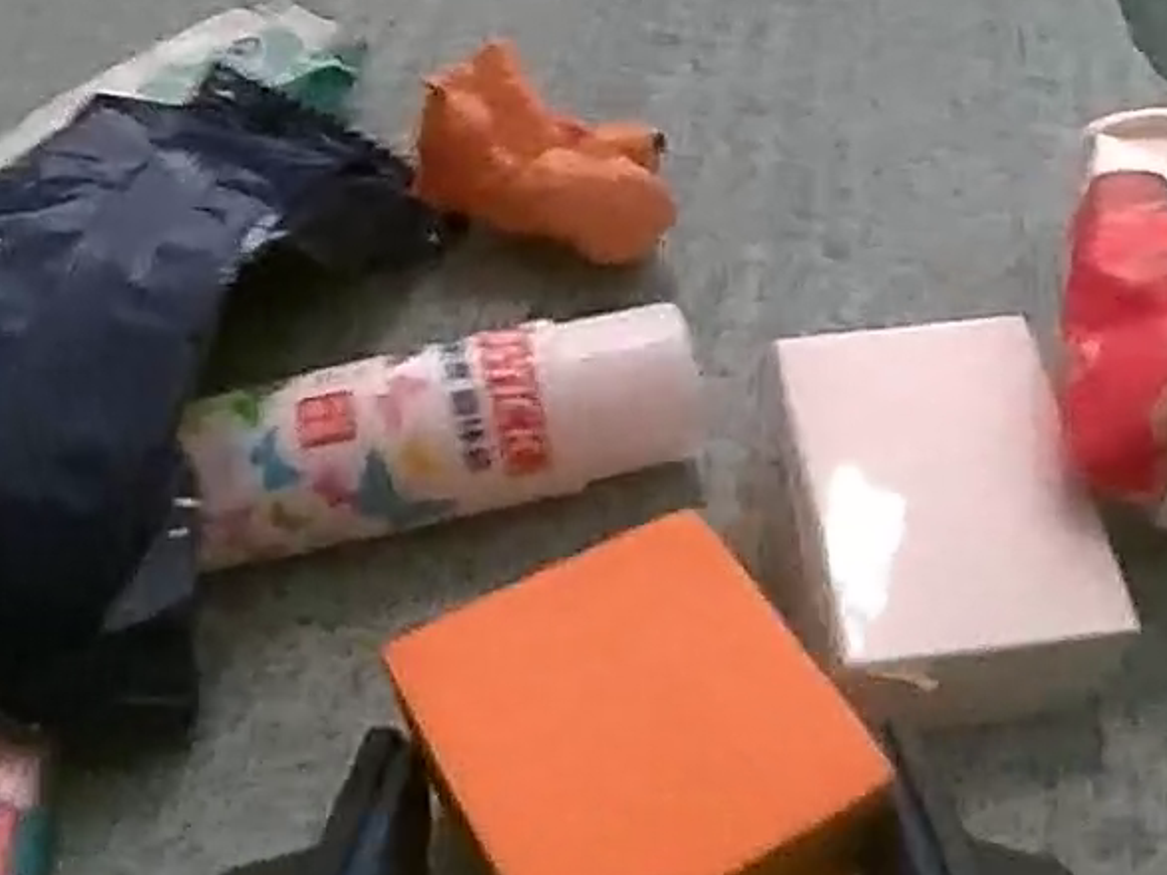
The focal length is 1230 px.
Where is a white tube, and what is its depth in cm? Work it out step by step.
Position in the image: (448, 428)
Opposite edges: (422, 349), (461, 519)
Apparent size = sqrt((461 - 422)^2 + (519 - 349)^2) = 174 px
Real size: about 2.2 cm
Depth = focal length * real size / apparent size = 1230 * 2.2 / 174 = 15.6 cm
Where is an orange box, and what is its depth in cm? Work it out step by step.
Position in the image: (637, 756)
Opposite edges: (473, 852), (824, 670)
Apparent size = sqrt((824 - 473)^2 + (852 - 670)^2) = 395 px
Real size: about 3.5 cm
Depth = focal length * real size / apparent size = 1230 * 3.5 / 395 = 10.9 cm
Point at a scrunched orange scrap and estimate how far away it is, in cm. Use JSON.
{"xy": [547, 150], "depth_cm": 18.2}
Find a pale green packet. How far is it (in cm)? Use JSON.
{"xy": [249, 60], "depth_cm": 21.7}
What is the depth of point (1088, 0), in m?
0.25
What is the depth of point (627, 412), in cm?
15.3
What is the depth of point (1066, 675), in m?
0.14
